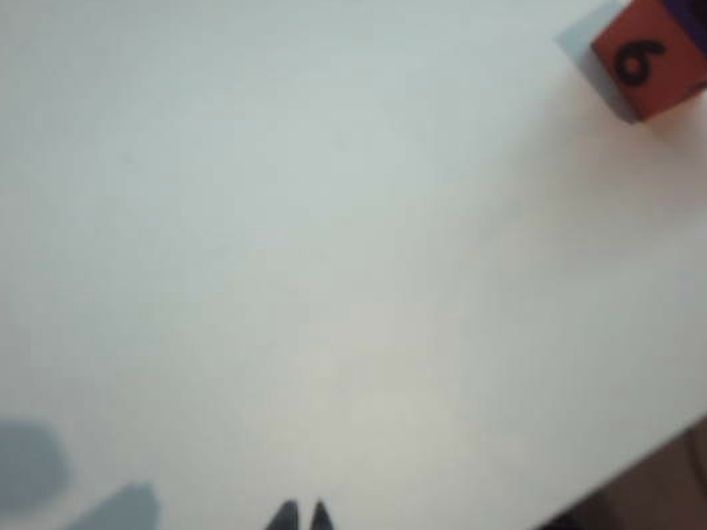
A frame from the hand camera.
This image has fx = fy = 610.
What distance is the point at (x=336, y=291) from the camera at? 25.6 cm
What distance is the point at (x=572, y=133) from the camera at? 30.8 cm
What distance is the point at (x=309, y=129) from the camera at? 27.4 cm
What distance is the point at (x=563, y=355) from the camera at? 27.2 cm
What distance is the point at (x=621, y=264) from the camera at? 29.3 cm
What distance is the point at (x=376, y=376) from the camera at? 25.0 cm
